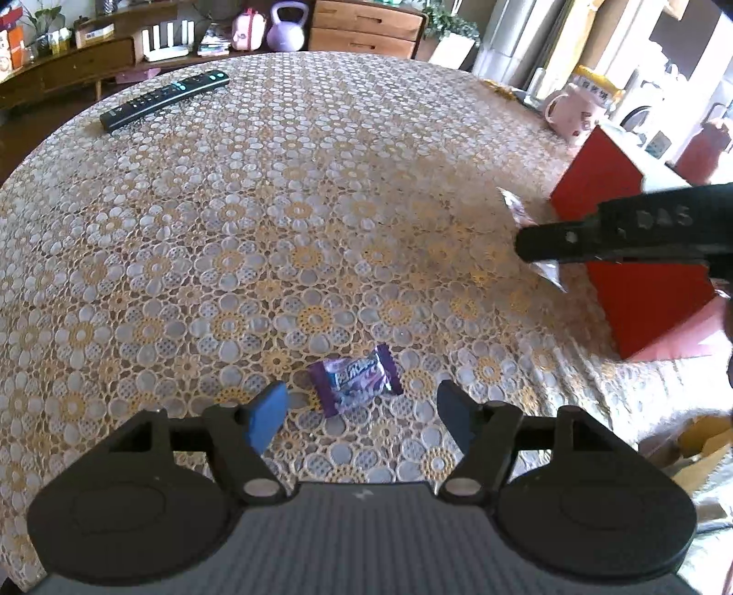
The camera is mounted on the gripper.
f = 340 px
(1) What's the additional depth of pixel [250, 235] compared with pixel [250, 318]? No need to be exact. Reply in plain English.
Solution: Pixel [250, 235] is 33 millimeters farther back.
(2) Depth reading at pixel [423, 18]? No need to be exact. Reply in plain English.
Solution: About 1178 millimeters from the camera.
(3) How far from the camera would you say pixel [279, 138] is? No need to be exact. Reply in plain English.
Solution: Approximately 291 millimeters.
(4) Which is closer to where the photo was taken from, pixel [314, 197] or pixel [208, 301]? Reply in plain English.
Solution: Pixel [208, 301], by the look of it.
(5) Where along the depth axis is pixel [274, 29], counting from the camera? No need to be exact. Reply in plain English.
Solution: The depth is 1156 millimeters.
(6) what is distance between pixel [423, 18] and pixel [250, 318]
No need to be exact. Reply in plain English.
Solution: Looks like 1723 millimeters.
